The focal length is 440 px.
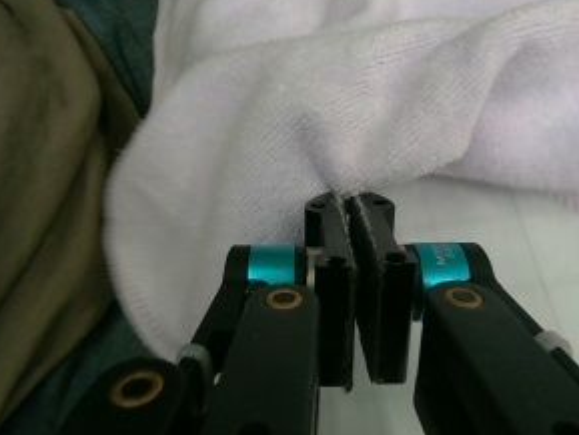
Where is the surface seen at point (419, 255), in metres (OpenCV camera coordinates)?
(0.026, 0.007, 0.085)

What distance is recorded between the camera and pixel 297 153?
11.9cm

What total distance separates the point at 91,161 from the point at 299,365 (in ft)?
0.651

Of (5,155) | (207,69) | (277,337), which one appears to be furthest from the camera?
(5,155)

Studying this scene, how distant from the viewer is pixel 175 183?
155mm

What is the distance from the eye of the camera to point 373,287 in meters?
0.083

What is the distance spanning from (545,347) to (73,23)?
30.2 centimetres

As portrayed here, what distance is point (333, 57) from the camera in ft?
0.406

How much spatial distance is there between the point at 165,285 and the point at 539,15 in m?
0.153

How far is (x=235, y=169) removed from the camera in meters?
0.126

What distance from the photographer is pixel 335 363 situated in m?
0.084

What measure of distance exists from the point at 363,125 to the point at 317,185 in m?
0.021

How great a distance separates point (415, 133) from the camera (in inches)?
4.69

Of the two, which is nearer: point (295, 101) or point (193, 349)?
point (193, 349)

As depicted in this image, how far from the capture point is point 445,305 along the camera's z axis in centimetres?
6.8

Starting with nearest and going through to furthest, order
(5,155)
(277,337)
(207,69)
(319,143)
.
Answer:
(277,337)
(319,143)
(207,69)
(5,155)

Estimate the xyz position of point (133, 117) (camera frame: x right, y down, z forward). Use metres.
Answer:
(-0.093, -0.060, 0.262)

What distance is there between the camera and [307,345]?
6.1 cm

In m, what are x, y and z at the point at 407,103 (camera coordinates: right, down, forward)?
(0.037, -0.035, 0.134)

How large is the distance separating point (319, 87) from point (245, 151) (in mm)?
27

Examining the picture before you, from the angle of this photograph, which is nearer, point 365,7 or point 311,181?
point 311,181

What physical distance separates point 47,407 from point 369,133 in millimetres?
184

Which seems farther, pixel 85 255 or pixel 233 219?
pixel 85 255
